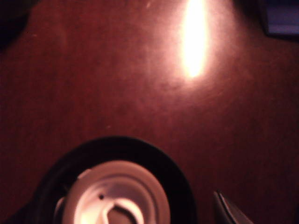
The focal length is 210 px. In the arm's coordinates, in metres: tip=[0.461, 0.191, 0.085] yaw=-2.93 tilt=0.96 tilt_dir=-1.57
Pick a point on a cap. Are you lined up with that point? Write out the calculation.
Cap: pixel (117, 187)
Where the gripper would land, going straight down: (132, 193)
Error right in the picture ≈ -0.008 m
Error up in the picture ≈ 0.003 m
Picture right, in the arm's axes = (cos(yaw), sin(yaw)) = (cos(-2.93), sin(-2.93)) = (-0.978, -0.210)
Picture up, in the arm's axes = (-sin(yaw), cos(yaw)) = (0.210, -0.978)
Move = error right × picture right + error up × picture up = -0.008 × (-0.978, -0.210) + 0.003 × (0.210, -0.978) = (0.008, -0.001) m
Goal = tip + move = (0.461, 0.191) + (0.008, -0.001) = (0.469, 0.190) m
Length of the move = √(0.008² + (-0.001)²) = 0.008 m
Lined up (within 0.02 m)? 0.008 < 0.02, so yes
